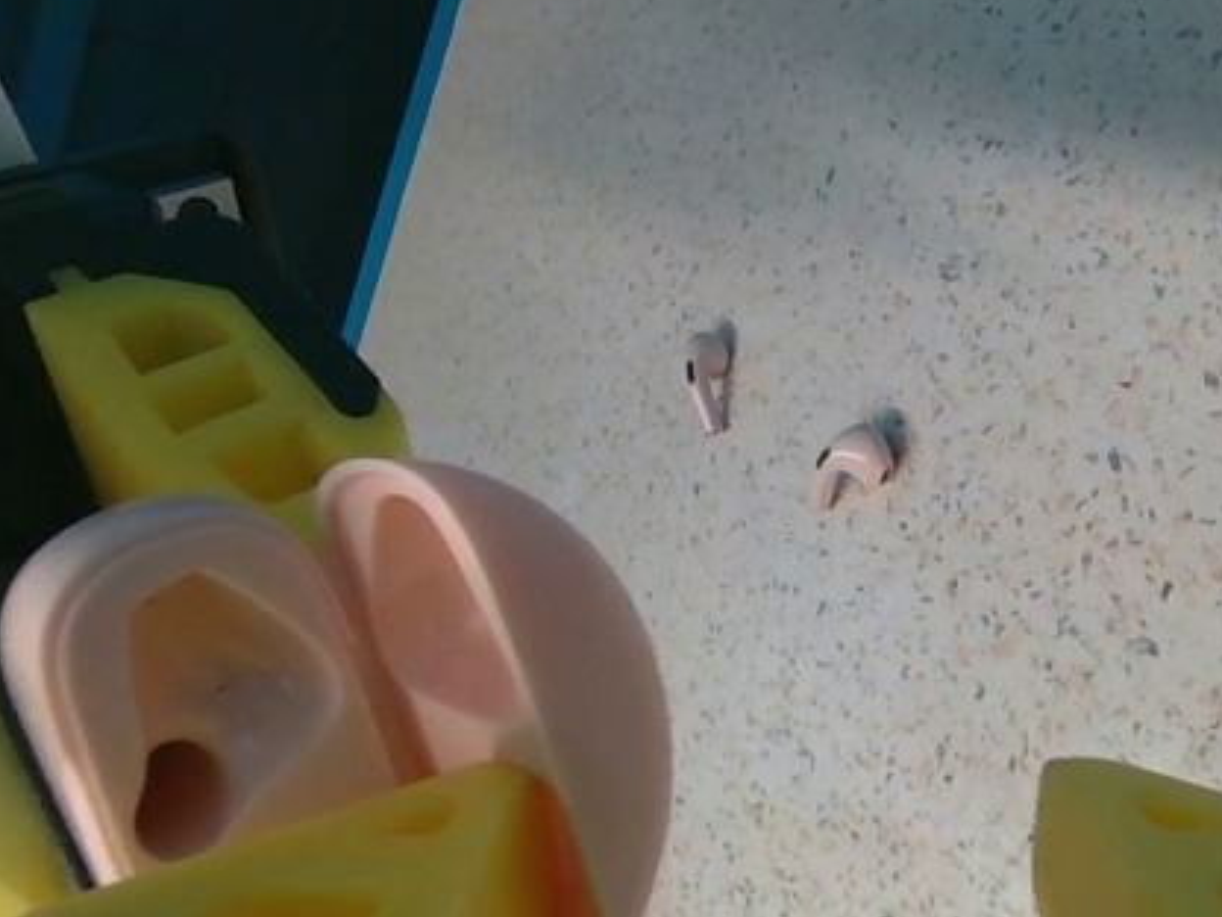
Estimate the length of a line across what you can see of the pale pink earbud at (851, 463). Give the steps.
Real size ≈ 2.2 cm
Endpoints: (814, 479), (890, 447)
Size in the image = sqrt((890 - 814)^2 + (479 - 447)^2) = 82 px
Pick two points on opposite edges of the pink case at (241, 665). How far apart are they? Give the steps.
Real size ≈ 4.8 cm
Endpoints: (8, 606), (668, 775)
Size in the image = sqrt((668 - 8)^2 + (775 - 606)^2) = 681 px
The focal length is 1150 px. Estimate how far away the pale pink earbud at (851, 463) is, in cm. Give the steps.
Distance from the camera = focal length * real size / size in the image = 1150 * 2.2 / 82 = 30.9 cm
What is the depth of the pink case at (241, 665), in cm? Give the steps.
Distance from the camera = focal length * real size / size in the image = 1150 * 4.8 / 681 = 8.1 cm
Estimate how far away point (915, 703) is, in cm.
27.2
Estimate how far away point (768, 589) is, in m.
0.324
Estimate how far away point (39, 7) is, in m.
0.612
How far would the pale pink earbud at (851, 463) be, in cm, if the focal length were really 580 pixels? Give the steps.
Distance from the camera = focal length * real size / size in the image = 580 * 2.2 / 82 = 15.6 cm
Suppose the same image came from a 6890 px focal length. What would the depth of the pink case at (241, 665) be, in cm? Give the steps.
Distance from the camera = focal length * real size / size in the image = 6890 * 4.8 / 681 = 48.6 cm
